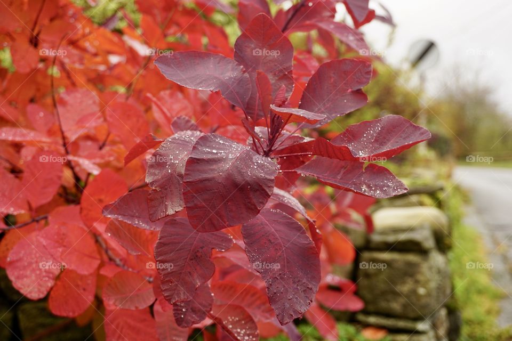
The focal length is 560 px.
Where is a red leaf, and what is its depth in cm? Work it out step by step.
Pixel: (283, 261)
Endpoints: (264, 209), (301, 315)
Size in the image = sqrt((301 - 264)^2 + (315 - 209)^2) = 112 px
Real size: about 7.0 cm
Depth = focal length * real size / size in the image = 560 * 7.0 / 112 = 35.0 cm
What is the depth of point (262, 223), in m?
0.35
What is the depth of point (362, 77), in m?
0.38
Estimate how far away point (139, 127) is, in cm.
43.4
